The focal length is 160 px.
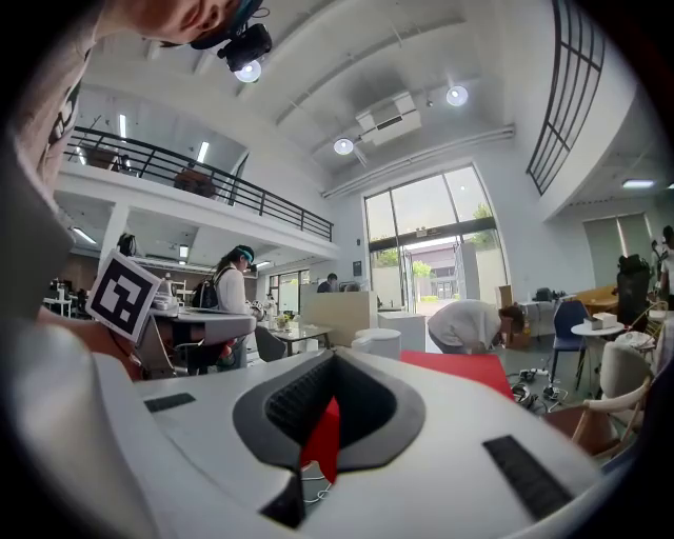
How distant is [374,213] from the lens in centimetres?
428.6

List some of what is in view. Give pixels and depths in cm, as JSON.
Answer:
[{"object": "kettle", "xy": [377, 342], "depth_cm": 36.5}, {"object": "red cloth", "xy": [458, 368], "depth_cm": 47.8}]

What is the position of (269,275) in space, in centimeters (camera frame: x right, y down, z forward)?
(-266.6, 33.0, 598.7)

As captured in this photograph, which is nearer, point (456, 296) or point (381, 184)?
point (456, 296)

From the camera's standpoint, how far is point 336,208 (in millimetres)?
4770

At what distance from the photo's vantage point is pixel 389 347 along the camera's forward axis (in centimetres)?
37.2

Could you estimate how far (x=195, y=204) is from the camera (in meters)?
1.957

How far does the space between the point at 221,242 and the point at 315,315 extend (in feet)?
9.184

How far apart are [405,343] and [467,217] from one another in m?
3.108

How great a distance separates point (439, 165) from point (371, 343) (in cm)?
455.4

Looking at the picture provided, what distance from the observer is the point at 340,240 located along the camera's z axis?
451.6cm

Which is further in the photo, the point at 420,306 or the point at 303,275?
the point at 303,275

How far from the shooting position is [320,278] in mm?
4725

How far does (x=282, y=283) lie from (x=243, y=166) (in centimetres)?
400.3

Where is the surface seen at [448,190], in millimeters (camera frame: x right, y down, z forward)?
(2729, -1885, 3189)

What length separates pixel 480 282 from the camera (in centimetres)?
269.1

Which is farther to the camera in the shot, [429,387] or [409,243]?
[409,243]

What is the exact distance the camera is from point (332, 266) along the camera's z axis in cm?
456.0
